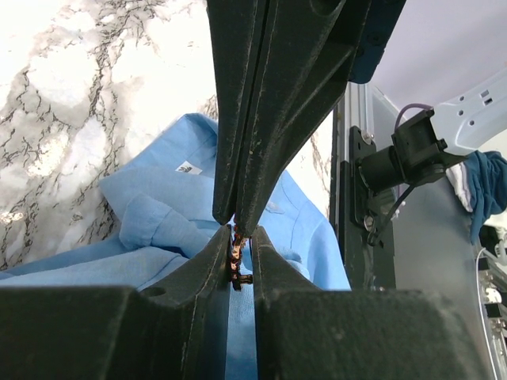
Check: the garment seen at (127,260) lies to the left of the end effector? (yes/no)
Yes.
